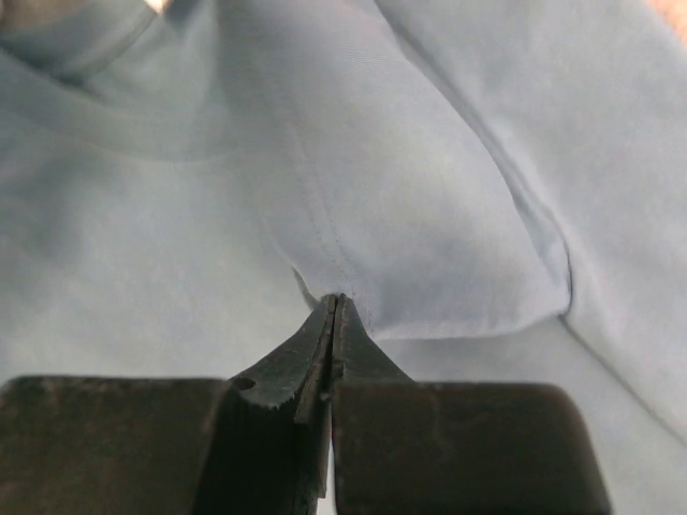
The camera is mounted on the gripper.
Do you think the spot at <363, 376> or the spot at <636, 359> is closer to the camera?
[A] the spot at <363, 376>
[B] the spot at <636, 359>

[A]

Depth estimate for the spot at <86, 305>, please.
[A] 0.896 m
[B] 0.228 m
[C] 0.452 m

[B]

Tell me whether the spot at <11, 377> is closer to the camera than the spot at <391, 35>.
[A] Yes
[B] No

[B]

Need depth of the spot at <27, 343> from the camera.
[A] 0.367 m
[B] 0.233 m

[B]

In this picture, how far from the camera is the spot at <78, 29>?
[A] 0.209 m
[B] 0.140 m

[A]

